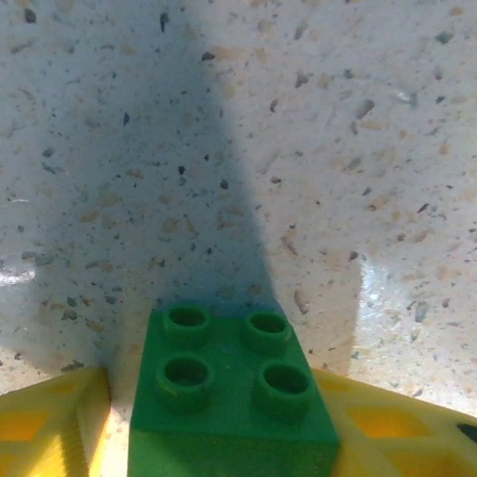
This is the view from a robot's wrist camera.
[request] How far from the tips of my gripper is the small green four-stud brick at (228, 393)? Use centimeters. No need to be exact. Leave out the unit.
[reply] 3
